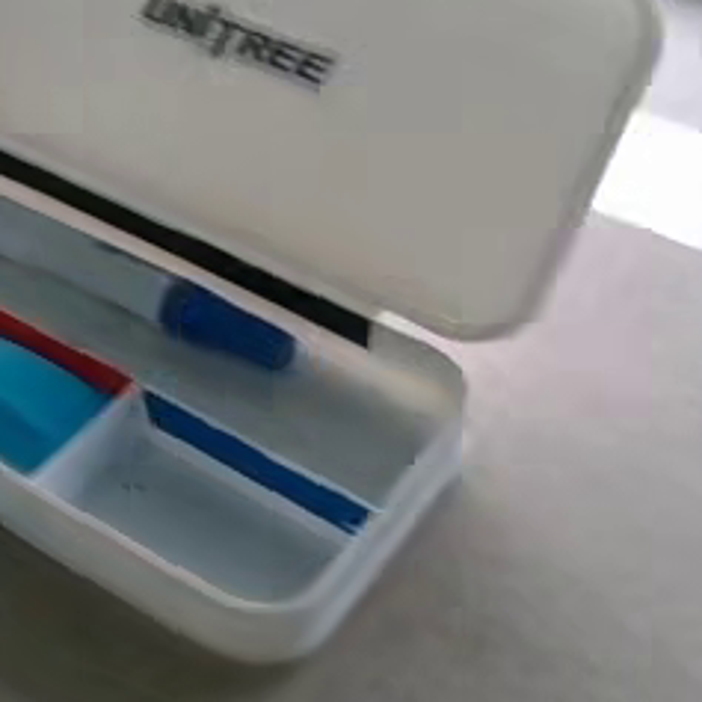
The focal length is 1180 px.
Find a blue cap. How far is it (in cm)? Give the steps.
Pixel: (196, 315)
Endpoints: (164, 301), (293, 353)
Size in pixels = √((293 − 164)² + (353 − 301)²) = 139 px
Real size ≈ 3.2 cm
Depth = focal length × real size / size in pixels = 1180 × 3.2 / 139 = 27.2 cm
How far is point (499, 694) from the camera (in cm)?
21.6
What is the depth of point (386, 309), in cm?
25.6
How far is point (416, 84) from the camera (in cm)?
24.1
